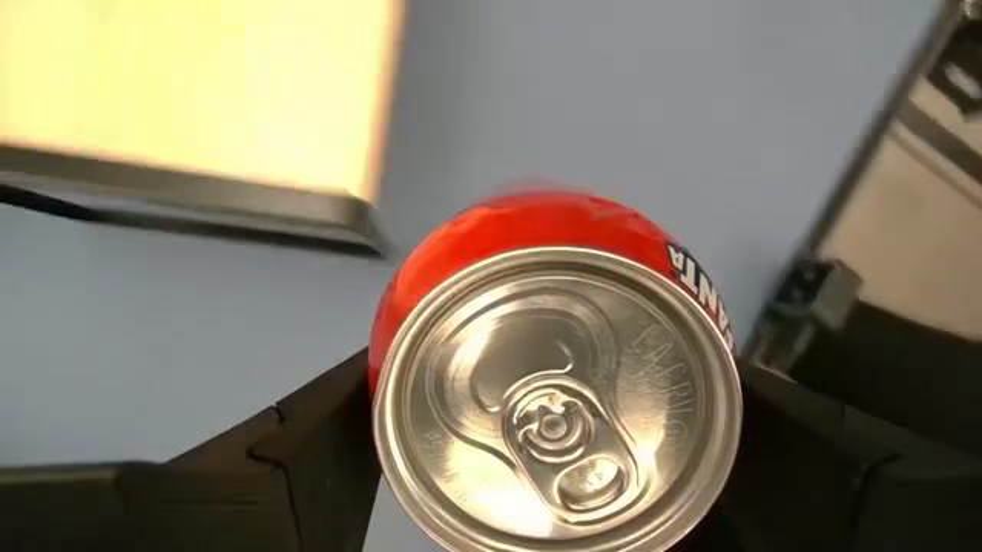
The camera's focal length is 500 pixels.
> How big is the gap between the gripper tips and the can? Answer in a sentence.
The can is 1.1 inches away.
